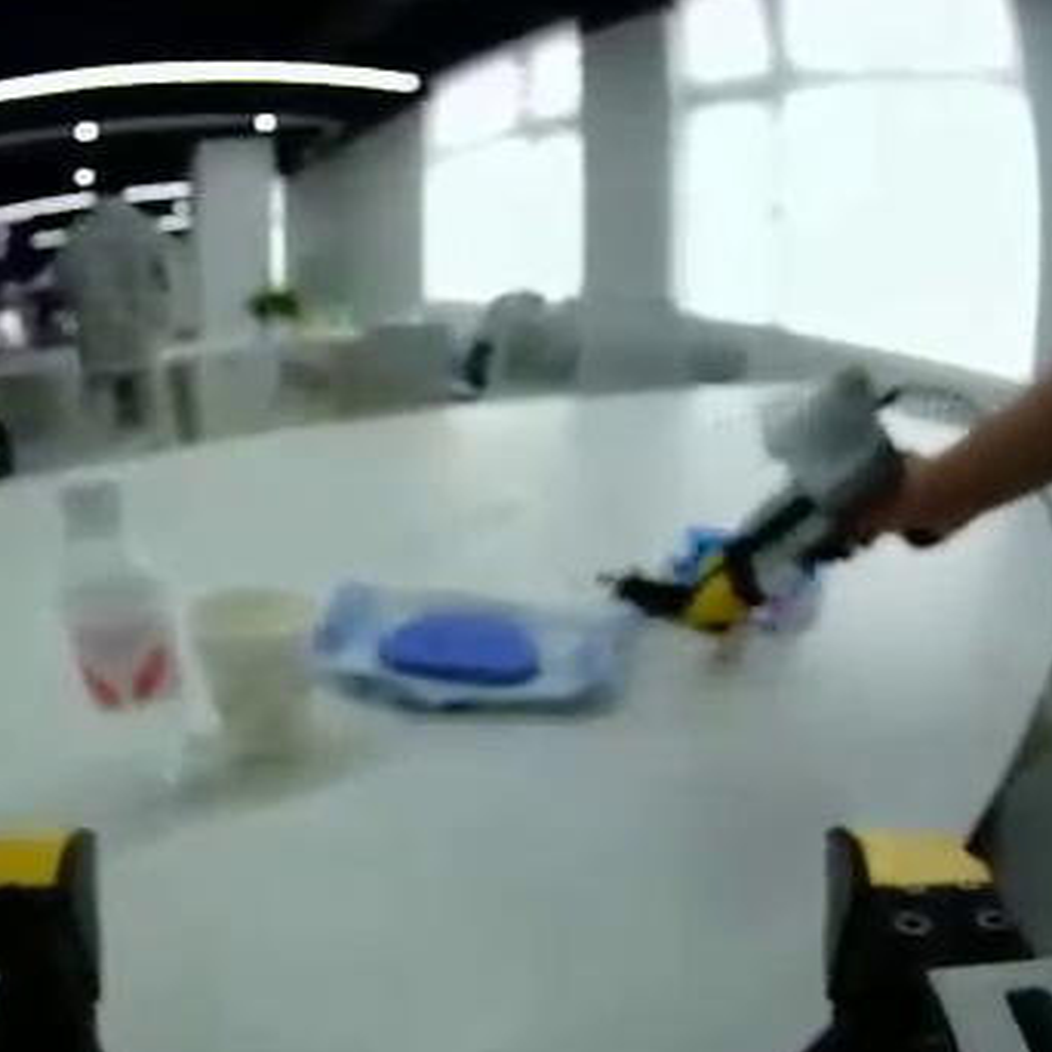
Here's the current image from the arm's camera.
### Could you tell me how long the white paper cup located at (253, 629) is in the real world? I need it in mm. Don't use digits.
Ninety-eight millimetres

### Along the viewing direction, how far away is the white paper cup located at (253, 629)? I need it in mm. Don't use digits.
Three hundred thirty-five millimetres

